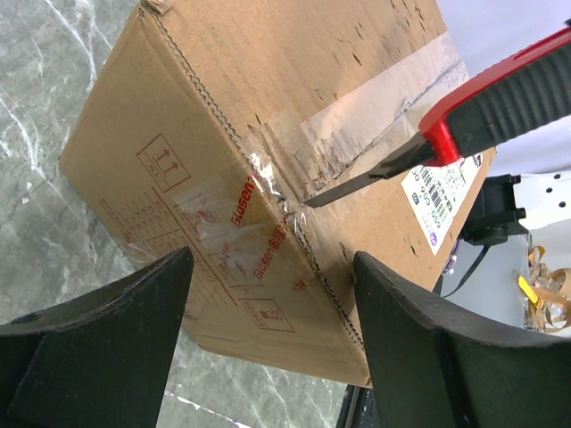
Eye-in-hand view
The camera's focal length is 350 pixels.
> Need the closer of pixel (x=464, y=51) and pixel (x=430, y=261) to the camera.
pixel (x=430, y=261)
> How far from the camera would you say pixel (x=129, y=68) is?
12.8 cm
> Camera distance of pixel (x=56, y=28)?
26.7 cm
